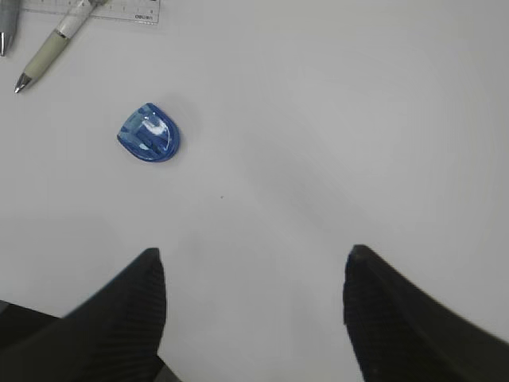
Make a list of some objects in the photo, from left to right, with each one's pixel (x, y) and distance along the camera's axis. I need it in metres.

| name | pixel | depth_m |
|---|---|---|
| ballpoint pen | [11, 21] | 0.288 |
| ballpoint pen | [57, 40] | 0.286 |
| blue pencil sharpener | [149, 134] | 0.280 |

